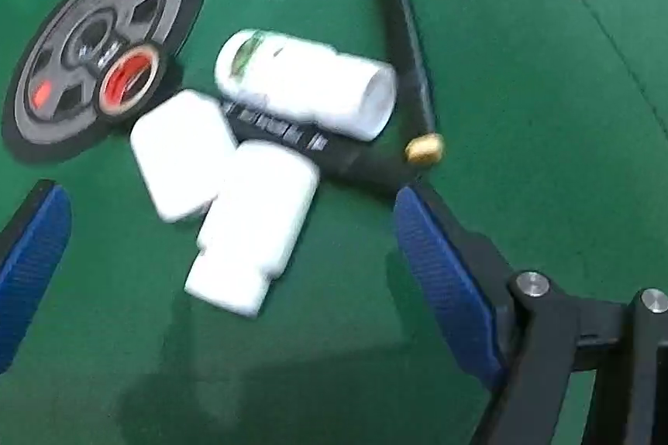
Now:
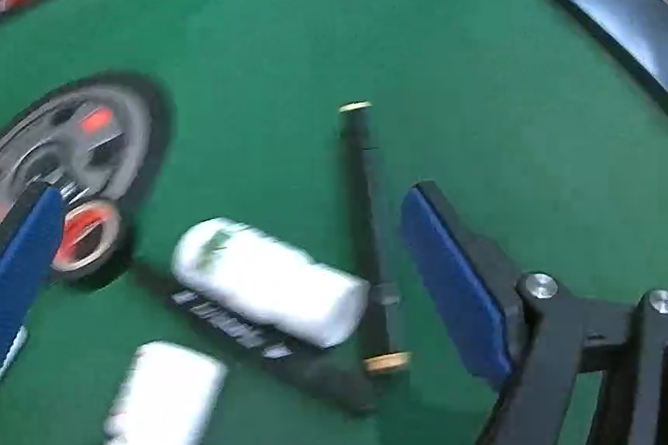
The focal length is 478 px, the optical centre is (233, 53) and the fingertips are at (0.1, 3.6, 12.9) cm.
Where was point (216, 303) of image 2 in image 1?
[255, 109]
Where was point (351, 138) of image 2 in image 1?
out of view
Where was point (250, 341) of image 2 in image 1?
[294, 137]
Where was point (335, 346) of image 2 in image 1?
[371, 136]
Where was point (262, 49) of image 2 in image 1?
out of view
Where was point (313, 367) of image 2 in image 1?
[351, 159]
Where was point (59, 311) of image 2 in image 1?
[112, 157]
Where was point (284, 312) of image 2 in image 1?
[318, 110]
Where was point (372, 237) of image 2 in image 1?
[402, 29]
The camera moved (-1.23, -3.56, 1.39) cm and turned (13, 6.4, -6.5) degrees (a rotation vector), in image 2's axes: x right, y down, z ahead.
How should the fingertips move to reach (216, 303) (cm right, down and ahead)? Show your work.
Match in image 1: (255, 109)
Lens distortion: too large to triangulate
Estimated depth ≈ 18.6 cm
Right of the camera ≈ -0.7 cm
Down from the camera ≈ 10.8 cm
From the fingertips = (right, down, depth) − fingertips = (-0.7, 10.8, 18.6) − (0.1, 3.6, 12.9) = (-0.8, 7.2, 5.7) cm
Between the fingers? no
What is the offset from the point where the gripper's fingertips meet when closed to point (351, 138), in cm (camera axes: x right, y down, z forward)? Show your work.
Match in image 1: out of view, so can't triangulate
Estimated depth ≈ 24.3 cm
Right of the camera ≈ 6.2 cm
Down from the camera ≈ 4.5 cm
From the fingertips = (right, down, depth) − fingertips = (6.2, 4.5, 24.3) − (0.1, 3.6, 12.9) = (6.1, 0.9, 11.4) cm
Between the fingers? no
